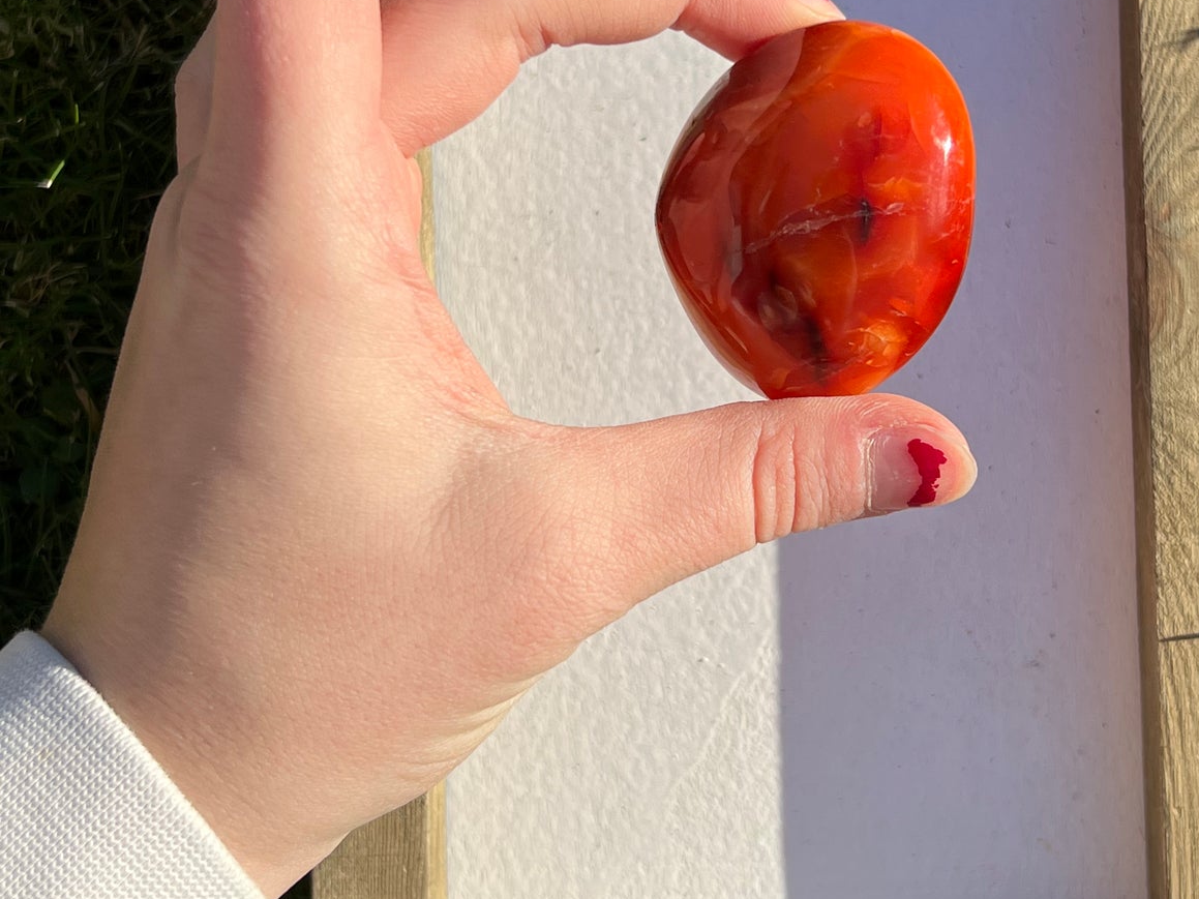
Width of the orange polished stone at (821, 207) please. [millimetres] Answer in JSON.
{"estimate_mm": 48}
